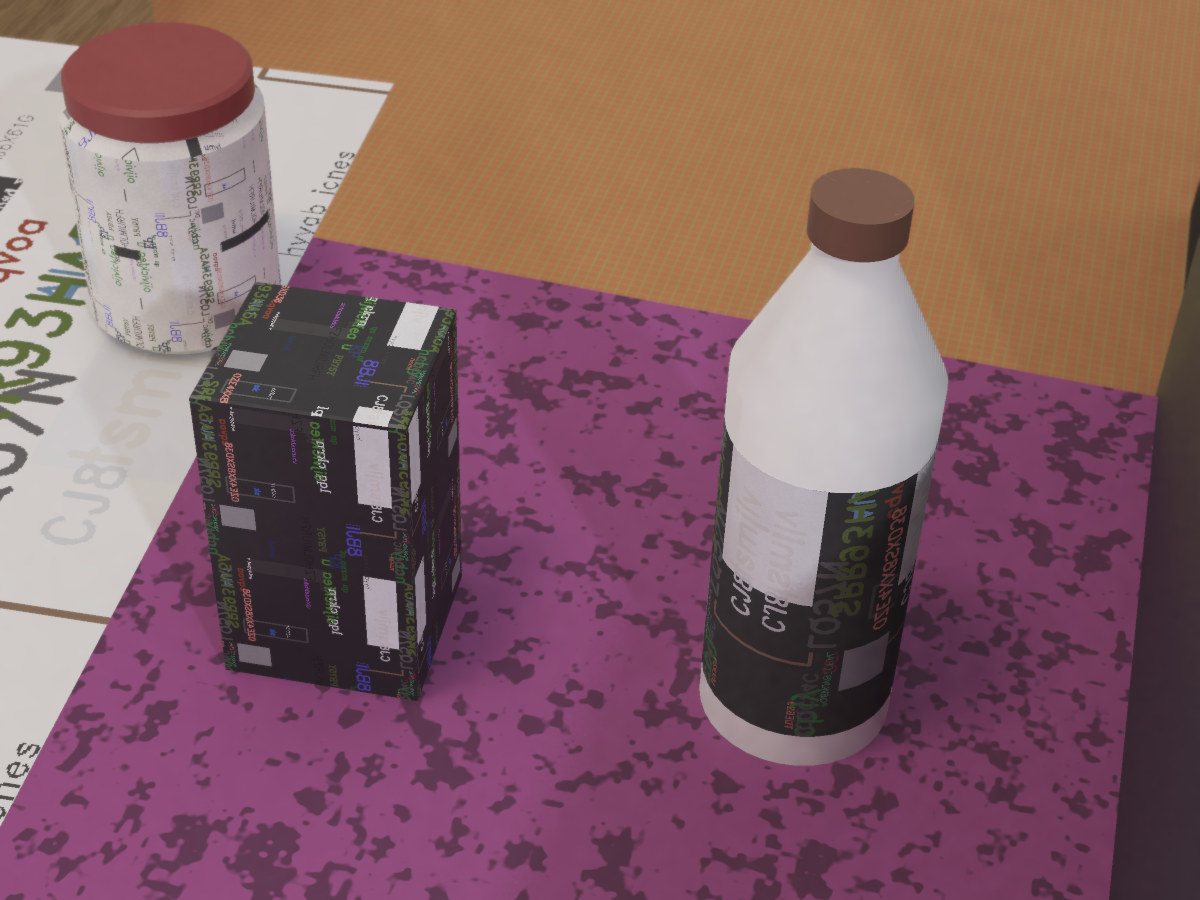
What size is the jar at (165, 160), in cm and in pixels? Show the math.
Physical span ~ 13.8 cm
Endpoints: (152, 23), (185, 353)
Span in pixels = sqrt((185 - 152)**2 + (353 - 23)**2) = 332 px
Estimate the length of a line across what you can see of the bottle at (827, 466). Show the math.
Physical span ~ 6.6 cm
Endpoints: (721, 447), (929, 485)
Span in pixels = sqrt((929 - 721)**2 + (485 - 447)**2) = 211 px
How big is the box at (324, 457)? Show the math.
Physical span ~ 14.1 cm
Endpoints: (321, 291), (329, 686)
Span in pixels = sqrt((329 - 321)**2 + (686 - 291)**2) = 395 px
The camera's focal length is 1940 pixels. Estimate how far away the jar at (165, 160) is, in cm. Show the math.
Depth = focal length * physical span / span in pixels = 1940 * 13.8 / 332 = 80.6 cm
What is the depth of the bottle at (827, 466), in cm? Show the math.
Depth = focal length * physical span / span in pixels = 1940 * 6.6 / 211 = 60.7 cm
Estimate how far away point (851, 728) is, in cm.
66.3
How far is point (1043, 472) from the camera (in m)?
0.79
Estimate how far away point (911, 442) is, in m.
0.58
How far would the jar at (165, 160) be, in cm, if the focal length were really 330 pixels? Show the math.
Depth = focal length * physical span / span in pixels = 330 * 13.8 / 332 = 13.7 cm
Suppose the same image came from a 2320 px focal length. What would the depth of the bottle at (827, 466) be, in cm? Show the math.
Depth = focal length * physical span / span in pixels = 2320 * 6.6 / 211 = 72.6 cm
